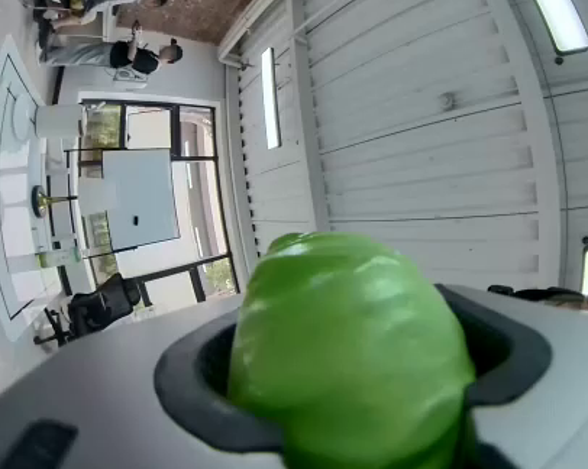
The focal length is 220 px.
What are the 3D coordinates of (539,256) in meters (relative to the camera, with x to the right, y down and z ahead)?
(1.530, 0.253, 0.885)

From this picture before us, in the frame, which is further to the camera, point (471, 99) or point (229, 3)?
point (229, 3)

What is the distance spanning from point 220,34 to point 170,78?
1137 millimetres

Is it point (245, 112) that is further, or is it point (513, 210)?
point (245, 112)

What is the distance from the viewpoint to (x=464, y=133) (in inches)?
42.14

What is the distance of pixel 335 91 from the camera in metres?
1.822

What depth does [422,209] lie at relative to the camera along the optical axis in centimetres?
148.6

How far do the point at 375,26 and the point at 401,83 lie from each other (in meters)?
0.653

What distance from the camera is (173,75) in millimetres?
2802

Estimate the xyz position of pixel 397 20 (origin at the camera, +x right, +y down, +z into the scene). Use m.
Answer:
(0.758, -1.736, 1.111)

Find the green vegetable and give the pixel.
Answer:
(348,379)

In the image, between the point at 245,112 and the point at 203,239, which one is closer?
the point at 245,112

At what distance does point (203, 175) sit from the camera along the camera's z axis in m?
3.656

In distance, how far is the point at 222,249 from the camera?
399.4cm

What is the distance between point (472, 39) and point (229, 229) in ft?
13.180

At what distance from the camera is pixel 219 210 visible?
12.800ft

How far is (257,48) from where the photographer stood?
2.738 metres

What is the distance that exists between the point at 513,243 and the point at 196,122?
4462 mm
